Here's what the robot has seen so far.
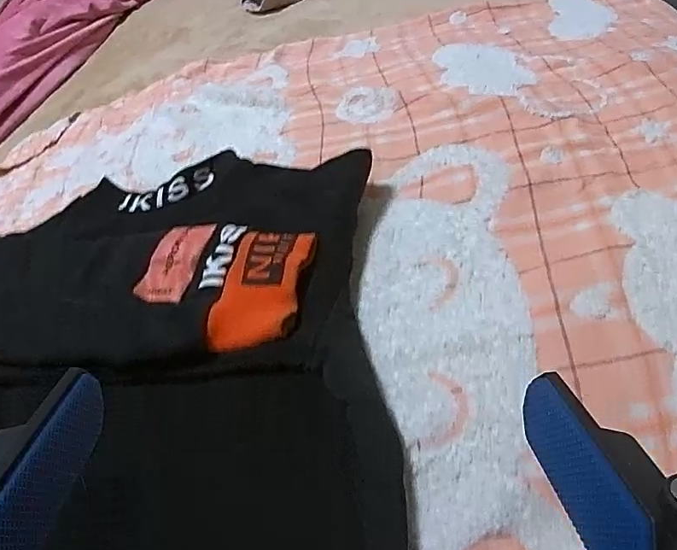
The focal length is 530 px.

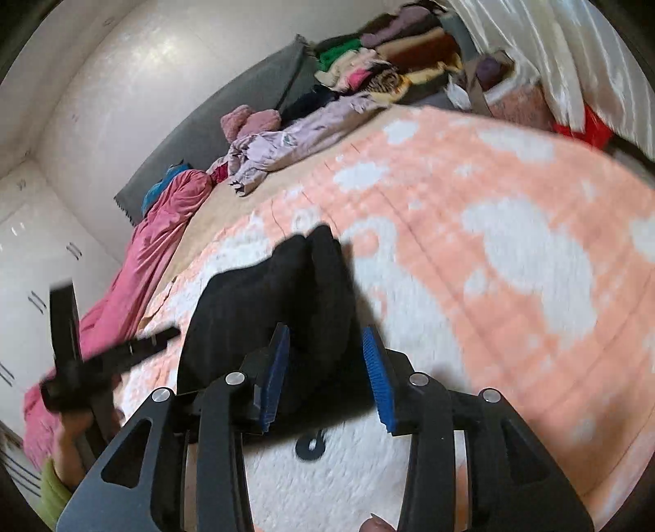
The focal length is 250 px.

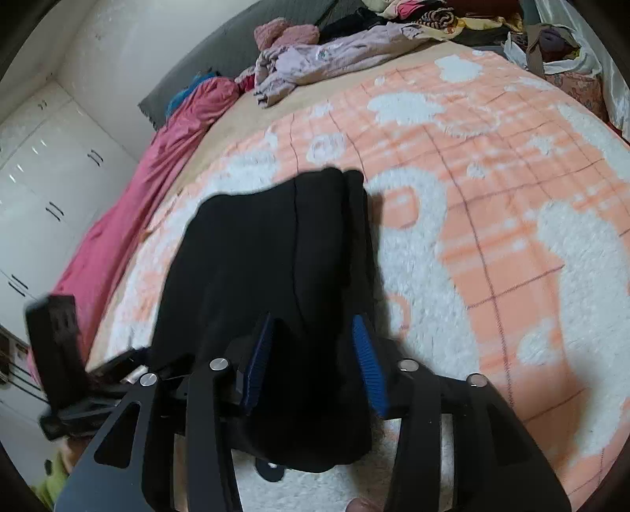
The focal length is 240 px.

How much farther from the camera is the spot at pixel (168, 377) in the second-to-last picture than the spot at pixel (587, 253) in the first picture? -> 4.8 centimetres.
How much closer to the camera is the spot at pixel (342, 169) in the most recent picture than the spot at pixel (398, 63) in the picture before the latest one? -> 83.9 centimetres.
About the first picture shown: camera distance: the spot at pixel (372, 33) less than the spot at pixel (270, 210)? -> Nope.
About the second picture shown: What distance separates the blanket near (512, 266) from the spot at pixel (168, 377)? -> 49.2 centimetres.
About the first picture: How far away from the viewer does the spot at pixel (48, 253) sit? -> 42.1 centimetres.
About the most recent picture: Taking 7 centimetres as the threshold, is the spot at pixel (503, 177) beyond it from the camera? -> Yep.
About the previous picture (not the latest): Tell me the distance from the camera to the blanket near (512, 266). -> 16.5 centimetres.
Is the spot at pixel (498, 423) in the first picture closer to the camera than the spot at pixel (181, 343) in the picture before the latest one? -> Yep.
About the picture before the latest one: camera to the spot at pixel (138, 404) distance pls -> 33.9 centimetres.
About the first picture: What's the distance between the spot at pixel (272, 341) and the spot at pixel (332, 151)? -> 21.2 centimetres.
